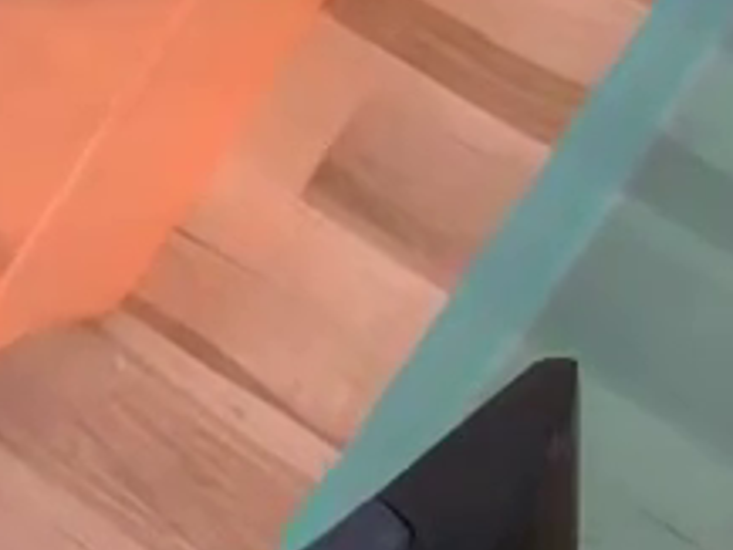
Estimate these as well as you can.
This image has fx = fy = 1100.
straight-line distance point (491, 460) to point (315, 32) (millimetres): 224
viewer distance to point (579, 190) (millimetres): 270
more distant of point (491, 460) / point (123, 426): point (123, 426)
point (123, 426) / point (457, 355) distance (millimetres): 88
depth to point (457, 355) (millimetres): 262
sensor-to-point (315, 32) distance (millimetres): 291
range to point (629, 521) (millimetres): 262
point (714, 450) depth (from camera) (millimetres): 258
